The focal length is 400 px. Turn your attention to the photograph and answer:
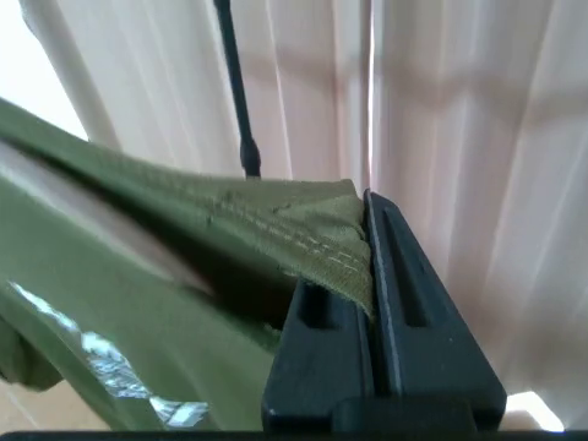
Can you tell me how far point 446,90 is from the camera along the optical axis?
65.2 centimetres

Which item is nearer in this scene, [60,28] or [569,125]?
[569,125]

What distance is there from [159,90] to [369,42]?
0.58 m

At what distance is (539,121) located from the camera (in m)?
0.60

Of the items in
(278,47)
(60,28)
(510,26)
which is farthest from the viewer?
(60,28)

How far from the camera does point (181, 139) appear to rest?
1117 millimetres

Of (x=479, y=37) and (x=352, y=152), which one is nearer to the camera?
(x=479, y=37)

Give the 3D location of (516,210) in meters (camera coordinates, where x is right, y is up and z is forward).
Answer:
(0.428, 0.020, 0.728)

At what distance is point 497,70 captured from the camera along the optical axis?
1.903 feet

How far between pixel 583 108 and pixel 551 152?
0.09 metres

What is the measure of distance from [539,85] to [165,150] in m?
0.98

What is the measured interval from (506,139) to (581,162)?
12.4 cm

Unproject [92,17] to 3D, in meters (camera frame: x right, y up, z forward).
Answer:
(-0.471, 0.477, 0.967)

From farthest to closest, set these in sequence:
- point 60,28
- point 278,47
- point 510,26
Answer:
point 60,28
point 278,47
point 510,26

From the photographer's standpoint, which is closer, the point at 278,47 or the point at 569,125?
the point at 569,125

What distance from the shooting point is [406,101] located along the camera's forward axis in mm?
693

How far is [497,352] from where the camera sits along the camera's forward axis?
1051 mm

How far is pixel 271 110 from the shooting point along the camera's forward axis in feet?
2.96

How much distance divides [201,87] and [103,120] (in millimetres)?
495

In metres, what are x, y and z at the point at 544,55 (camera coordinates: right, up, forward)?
(0.363, 0.240, 0.542)

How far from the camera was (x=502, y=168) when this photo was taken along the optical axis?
2.223ft

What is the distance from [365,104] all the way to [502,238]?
393mm

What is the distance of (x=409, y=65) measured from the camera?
0.65m
